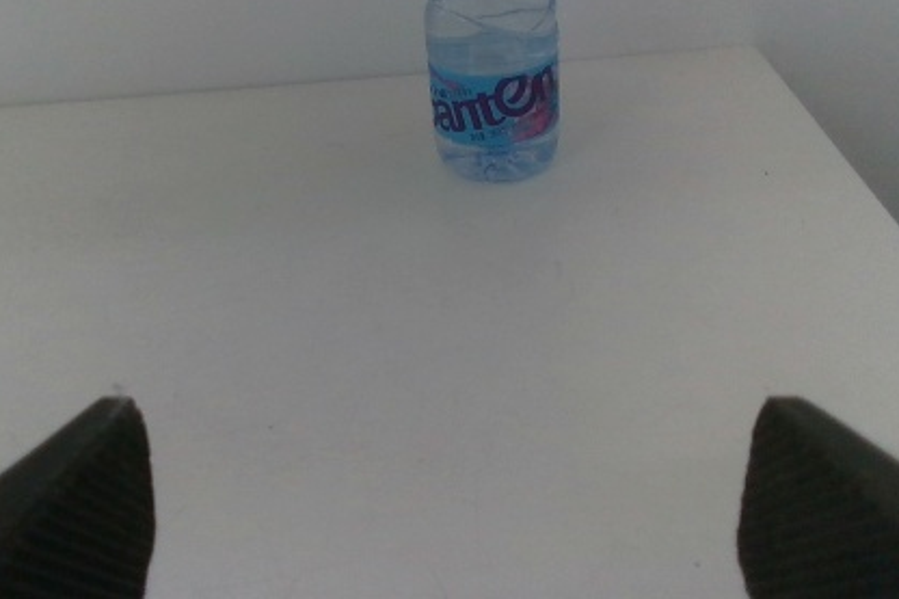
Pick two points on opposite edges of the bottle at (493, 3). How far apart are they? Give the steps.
True span ≈ 6.0 cm
Edges: (427, 6), (555, 2)
Span in pixels = √((555 - 427)² + (6 - 2)²) = 128 px
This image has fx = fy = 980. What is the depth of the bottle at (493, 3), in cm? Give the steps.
Distance from the camera = focal length × true span / span in pixels = 980 × 6.0 / 128 = 45.9 cm
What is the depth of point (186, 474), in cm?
34.2
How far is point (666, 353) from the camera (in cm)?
37.4
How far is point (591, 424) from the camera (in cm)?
34.4
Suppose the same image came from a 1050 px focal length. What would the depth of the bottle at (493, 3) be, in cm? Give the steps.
Distance from the camera = focal length × true span / span in pixels = 1050 × 6.0 / 128 = 49.2 cm
